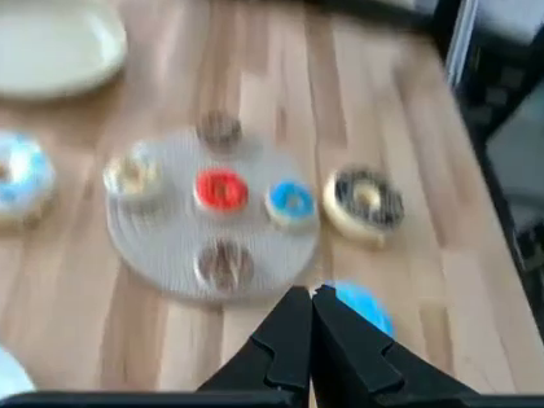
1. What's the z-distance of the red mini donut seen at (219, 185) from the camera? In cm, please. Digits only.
39.1
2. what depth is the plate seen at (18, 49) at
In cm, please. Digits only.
44.6
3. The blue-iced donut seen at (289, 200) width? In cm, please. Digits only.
4.8
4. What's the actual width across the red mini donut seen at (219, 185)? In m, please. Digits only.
0.047
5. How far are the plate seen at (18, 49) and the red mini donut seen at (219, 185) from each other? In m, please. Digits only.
0.277
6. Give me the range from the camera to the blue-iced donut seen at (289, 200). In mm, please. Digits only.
407
